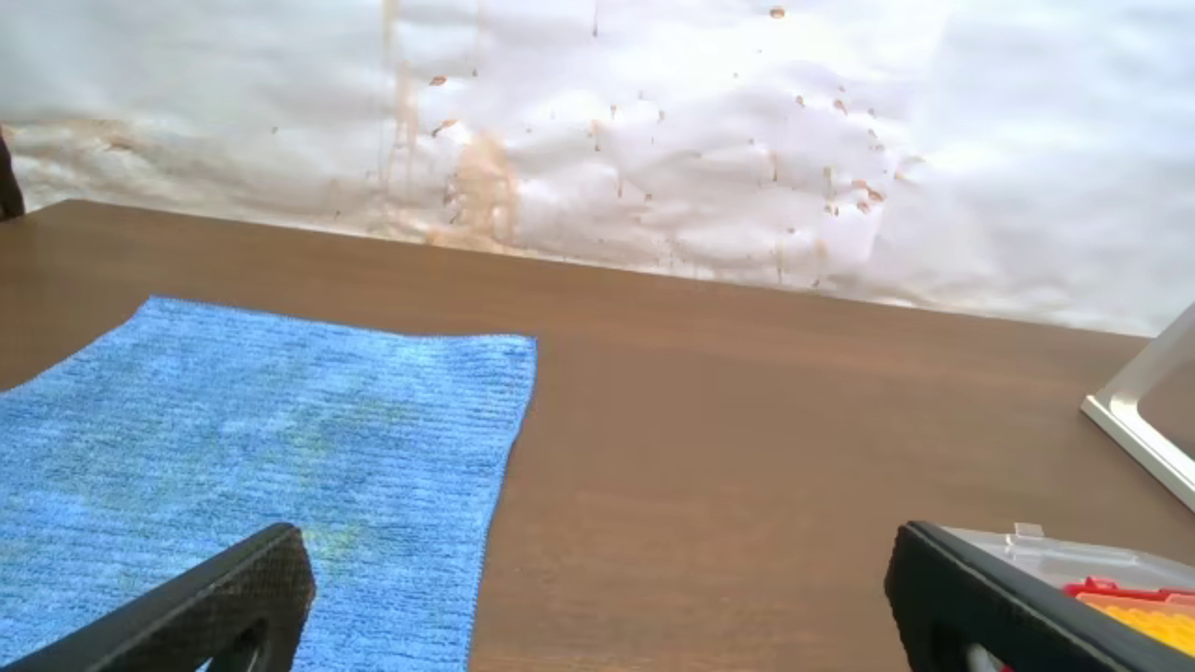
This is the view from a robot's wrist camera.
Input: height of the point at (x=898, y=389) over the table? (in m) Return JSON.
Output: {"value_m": 0.000}
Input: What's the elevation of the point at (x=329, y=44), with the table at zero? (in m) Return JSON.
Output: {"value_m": 0.177}
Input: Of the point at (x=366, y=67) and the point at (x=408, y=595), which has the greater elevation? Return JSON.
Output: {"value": "point at (x=366, y=67)"}
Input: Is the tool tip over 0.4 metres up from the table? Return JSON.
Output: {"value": false}
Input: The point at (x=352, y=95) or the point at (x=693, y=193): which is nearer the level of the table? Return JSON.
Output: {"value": "point at (x=693, y=193)"}
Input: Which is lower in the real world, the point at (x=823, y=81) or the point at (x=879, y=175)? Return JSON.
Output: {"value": "point at (x=879, y=175)"}
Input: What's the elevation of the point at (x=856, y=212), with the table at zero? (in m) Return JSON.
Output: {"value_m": 0.087}
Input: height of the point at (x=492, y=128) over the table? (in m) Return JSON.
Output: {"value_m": 0.121}
